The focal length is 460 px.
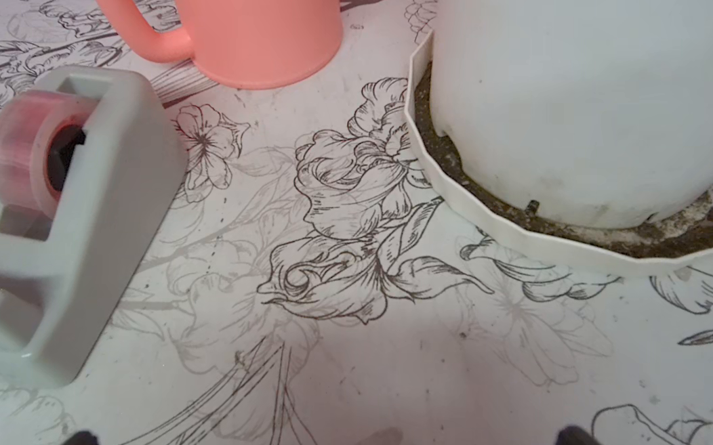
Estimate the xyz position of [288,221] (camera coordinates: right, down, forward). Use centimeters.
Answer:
(-3.2, -0.1, 20.6)

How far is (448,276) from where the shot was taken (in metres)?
0.19

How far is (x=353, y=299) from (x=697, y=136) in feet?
0.42

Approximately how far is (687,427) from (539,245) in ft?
0.24

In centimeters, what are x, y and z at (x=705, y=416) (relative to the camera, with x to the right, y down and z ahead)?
(11.9, 6.2, 16.9)

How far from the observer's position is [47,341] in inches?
5.94

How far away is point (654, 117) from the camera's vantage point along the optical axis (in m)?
0.15

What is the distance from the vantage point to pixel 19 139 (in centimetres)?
15.0

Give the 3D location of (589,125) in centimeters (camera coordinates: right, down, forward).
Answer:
(7.7, -3.0, 15.6)

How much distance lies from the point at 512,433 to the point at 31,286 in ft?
0.57

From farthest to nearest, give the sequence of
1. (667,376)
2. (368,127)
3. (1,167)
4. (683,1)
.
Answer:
1. (368,127)
2. (667,376)
3. (1,167)
4. (683,1)

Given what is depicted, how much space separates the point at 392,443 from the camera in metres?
0.16

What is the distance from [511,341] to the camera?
0.18 meters

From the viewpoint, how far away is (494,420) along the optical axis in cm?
16.5

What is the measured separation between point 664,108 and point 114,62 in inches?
10.95

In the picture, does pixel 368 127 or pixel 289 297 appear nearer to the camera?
pixel 289 297

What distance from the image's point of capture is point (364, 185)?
217 millimetres

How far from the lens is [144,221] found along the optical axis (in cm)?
19.0

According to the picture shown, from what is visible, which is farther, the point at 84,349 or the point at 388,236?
the point at 388,236

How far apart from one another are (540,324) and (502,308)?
0.048ft

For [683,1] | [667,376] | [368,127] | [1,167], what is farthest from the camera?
[368,127]

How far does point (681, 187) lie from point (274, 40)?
18.9cm

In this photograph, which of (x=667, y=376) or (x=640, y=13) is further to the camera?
(x=667, y=376)
